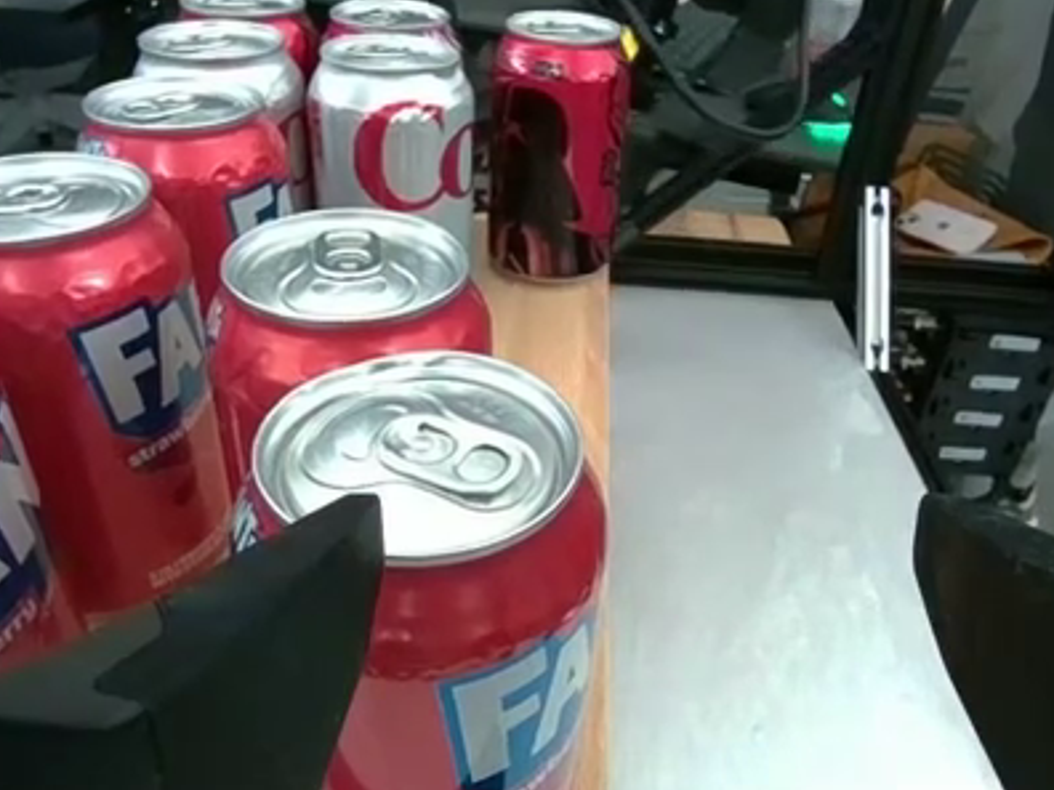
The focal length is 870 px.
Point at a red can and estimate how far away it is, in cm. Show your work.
Pixel: (560, 75)
Opposite edges: (553, 278), (564, 13)
Size in the image = sqrt((564 - 553)^2 + (278 - 13)^2) = 265 px
Actual size ≈ 12.5 cm
Distance from the camera = focal length * actual size / size in the image = 870 * 12.5 / 265 = 41.0 cm
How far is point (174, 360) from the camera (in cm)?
22.5
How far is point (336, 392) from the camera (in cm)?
15.1
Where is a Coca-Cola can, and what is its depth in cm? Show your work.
Pixel: (387, 91)
Opposite edges: (312, 140), (472, 140)
Size in the image = 472 - 312 = 160 px
Actual size ≈ 6.2 cm
Distance from the camera = focal length * actual size / size in the image = 870 * 6.2 / 160 = 33.7 cm
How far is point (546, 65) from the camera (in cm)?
38.0
